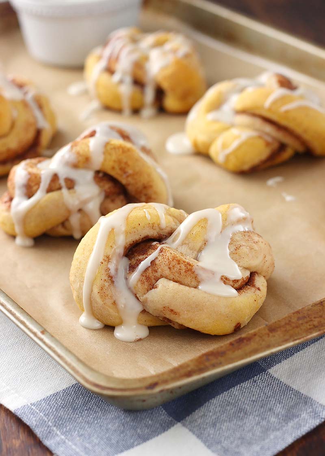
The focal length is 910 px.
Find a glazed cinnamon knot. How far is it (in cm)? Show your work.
Position in the image: (171, 270)
Endpoints: (70, 276), (273, 263)
Span in pixels = √((273 − 70)² + (276 − 263)²) = 203 px
True span ≈ 9.5 cm
Depth = focal length × true span ÷ span in pixels = 910 × 9.5 ÷ 203 = 42.6 cm
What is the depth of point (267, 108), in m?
0.543
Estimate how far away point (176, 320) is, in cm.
41.8
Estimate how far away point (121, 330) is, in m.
0.426
